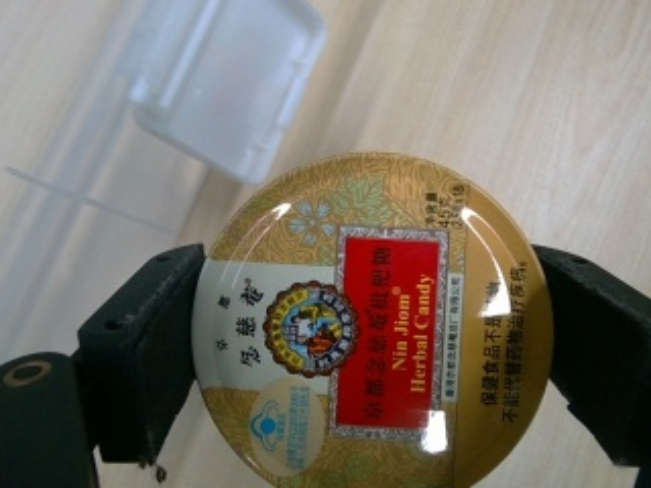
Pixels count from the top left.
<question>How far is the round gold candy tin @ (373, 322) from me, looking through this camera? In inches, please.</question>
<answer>3.1 inches</answer>
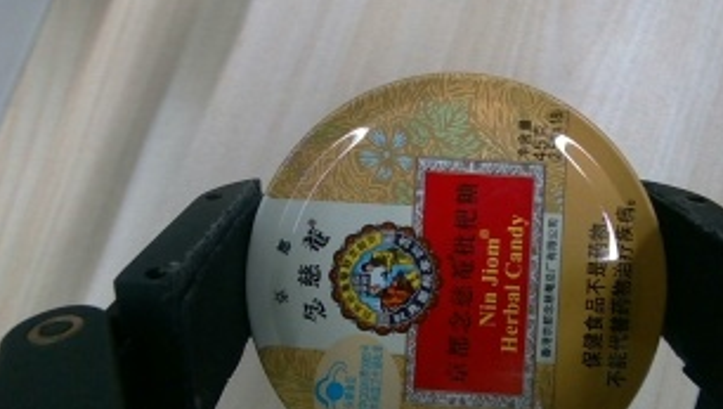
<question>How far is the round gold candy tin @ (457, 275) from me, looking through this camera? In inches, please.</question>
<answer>3.1 inches</answer>
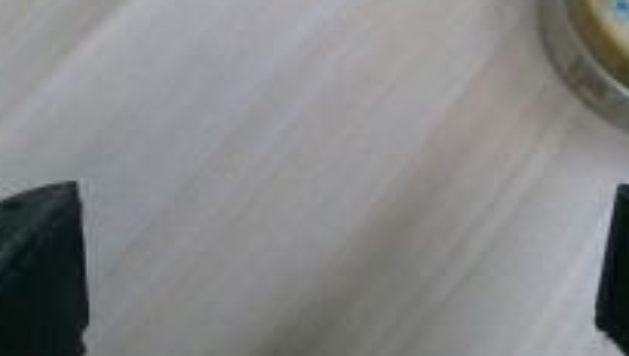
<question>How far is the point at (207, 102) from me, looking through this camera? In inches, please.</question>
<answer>6.6 inches</answer>
